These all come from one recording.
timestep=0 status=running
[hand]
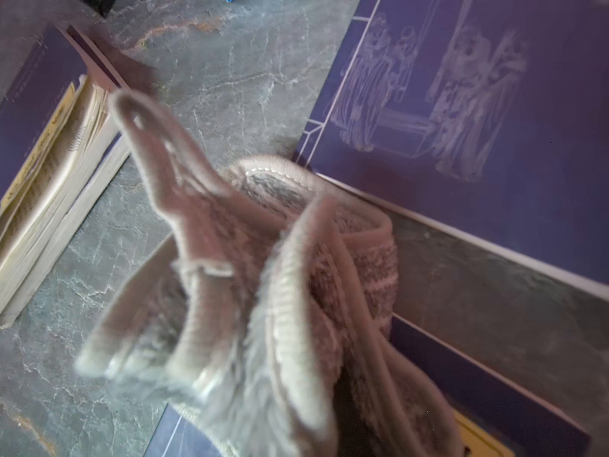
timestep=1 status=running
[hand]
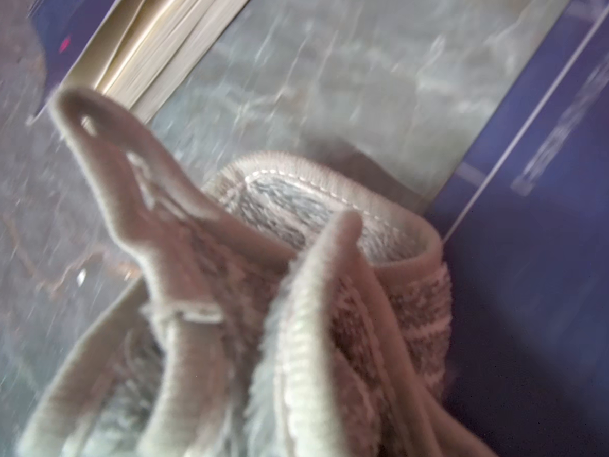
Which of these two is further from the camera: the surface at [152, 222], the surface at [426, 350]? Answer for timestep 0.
The surface at [152, 222]
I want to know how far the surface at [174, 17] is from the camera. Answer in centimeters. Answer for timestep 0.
18.7 cm
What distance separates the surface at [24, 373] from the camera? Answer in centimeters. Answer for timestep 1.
21.3 cm
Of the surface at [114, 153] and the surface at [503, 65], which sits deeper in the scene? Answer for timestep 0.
The surface at [114, 153]
